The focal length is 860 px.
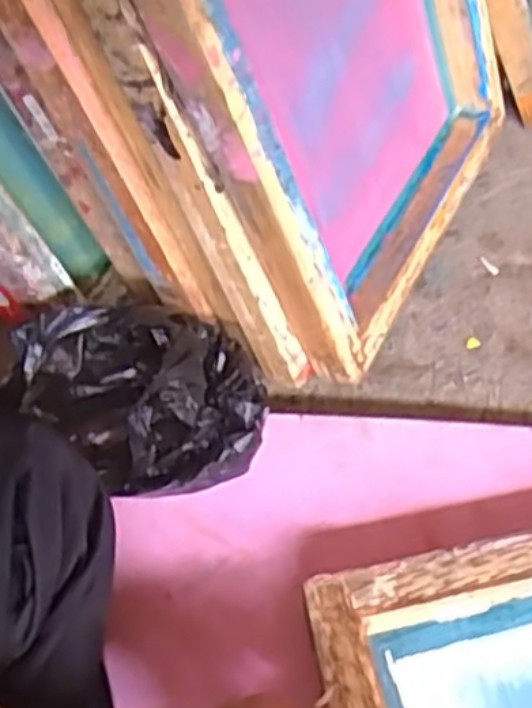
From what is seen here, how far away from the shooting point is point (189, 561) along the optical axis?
653 mm

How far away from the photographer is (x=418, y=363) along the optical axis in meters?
0.763

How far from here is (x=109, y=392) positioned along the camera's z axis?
0.741 meters

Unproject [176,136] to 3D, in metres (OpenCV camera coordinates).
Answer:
(-0.059, -0.145, 0.566)

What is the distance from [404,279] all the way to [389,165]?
0.106m

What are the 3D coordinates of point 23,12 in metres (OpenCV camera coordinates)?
(-0.151, -0.215, 0.536)

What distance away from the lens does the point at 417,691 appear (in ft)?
1.942

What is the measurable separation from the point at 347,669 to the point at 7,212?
1.340 ft

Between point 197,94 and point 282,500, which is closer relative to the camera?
point 197,94

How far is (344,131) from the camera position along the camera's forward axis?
69.5 centimetres

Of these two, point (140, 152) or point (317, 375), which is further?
point (317, 375)

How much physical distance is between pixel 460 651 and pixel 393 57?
0.486m

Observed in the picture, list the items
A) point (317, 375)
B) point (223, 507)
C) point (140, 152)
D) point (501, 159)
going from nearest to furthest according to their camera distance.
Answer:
point (140, 152) < point (223, 507) < point (317, 375) < point (501, 159)

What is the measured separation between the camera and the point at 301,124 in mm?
639

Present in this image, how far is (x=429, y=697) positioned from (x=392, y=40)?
522 millimetres

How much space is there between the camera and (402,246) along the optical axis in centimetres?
76.9

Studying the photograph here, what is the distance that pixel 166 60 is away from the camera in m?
0.522

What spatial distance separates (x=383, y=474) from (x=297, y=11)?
357mm

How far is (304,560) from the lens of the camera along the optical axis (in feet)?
2.131

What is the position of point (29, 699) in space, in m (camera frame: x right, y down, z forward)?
(-0.126, 0.185, 0.501)

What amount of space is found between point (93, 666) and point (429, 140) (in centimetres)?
54.9

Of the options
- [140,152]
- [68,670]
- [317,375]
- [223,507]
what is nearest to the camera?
[68,670]

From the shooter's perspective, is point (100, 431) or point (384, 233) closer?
point (100, 431)
